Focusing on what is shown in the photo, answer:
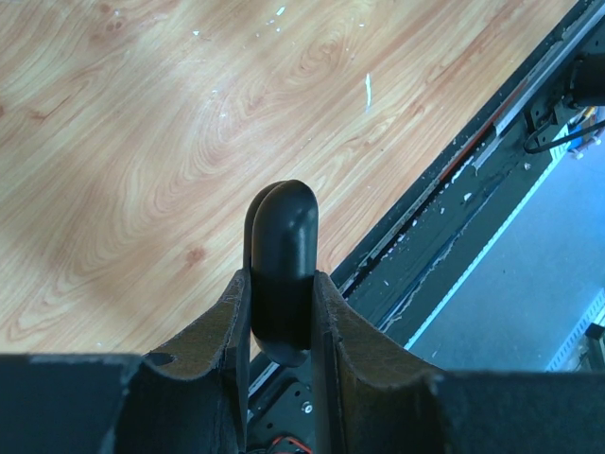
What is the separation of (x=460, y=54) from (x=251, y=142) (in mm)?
251

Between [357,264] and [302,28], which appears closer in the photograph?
[302,28]

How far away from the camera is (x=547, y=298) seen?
65.0 cm

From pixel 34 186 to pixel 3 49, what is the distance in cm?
8.0

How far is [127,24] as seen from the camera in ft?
0.841

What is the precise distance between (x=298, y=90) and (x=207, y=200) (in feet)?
0.379

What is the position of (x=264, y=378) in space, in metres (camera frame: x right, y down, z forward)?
(-0.037, 0.147, 0.393)

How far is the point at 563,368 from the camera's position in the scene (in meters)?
0.748

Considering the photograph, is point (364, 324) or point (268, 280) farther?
point (268, 280)

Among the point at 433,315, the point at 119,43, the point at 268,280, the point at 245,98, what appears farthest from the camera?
the point at 433,315

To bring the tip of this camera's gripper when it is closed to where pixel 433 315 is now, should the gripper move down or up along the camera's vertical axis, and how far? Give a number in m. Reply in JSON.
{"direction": "down", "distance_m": 0.088}

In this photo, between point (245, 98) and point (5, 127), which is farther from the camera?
point (245, 98)

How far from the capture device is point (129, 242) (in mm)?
289

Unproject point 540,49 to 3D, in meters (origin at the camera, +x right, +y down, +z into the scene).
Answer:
(0.281, -0.210, 0.492)

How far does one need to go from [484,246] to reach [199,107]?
0.395 meters

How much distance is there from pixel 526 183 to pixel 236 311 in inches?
21.10

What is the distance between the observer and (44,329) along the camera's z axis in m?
0.272

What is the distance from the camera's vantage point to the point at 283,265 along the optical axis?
13.2 centimetres

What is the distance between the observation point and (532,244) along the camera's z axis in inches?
23.09

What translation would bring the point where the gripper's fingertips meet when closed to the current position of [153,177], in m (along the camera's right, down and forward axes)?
(-0.100, -0.054, 0.139)

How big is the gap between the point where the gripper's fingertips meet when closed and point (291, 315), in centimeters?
1.8

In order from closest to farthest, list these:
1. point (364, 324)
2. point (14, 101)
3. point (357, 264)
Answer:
point (364, 324) < point (14, 101) < point (357, 264)

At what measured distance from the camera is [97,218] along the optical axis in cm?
27.4

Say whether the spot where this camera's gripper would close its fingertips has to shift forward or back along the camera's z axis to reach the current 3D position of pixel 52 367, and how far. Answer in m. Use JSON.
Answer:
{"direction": "back", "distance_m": 0.116}

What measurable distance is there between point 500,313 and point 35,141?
1.915ft

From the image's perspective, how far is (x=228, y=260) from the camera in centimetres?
33.6

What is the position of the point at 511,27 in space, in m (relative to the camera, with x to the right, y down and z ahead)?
(0.230, -0.219, 0.456)
